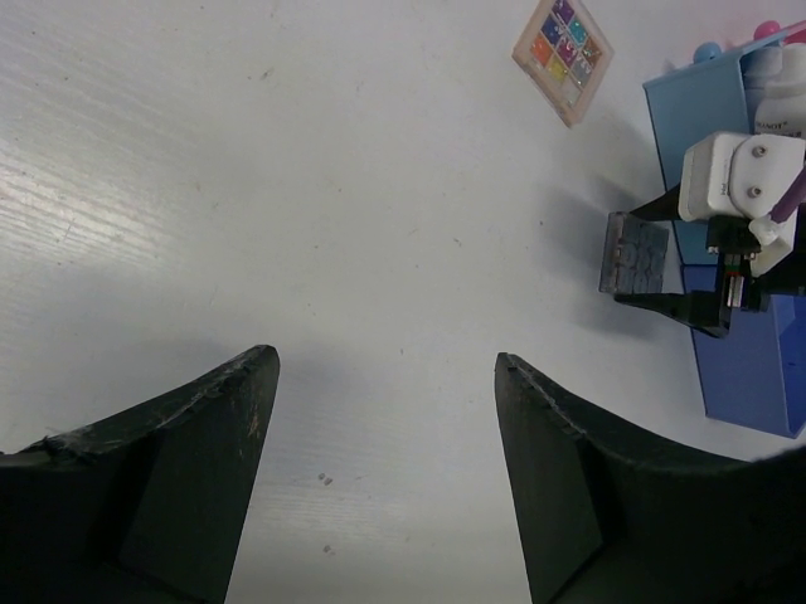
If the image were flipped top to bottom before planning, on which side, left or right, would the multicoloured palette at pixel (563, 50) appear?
right
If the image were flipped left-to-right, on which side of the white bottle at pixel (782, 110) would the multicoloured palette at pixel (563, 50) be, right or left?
right
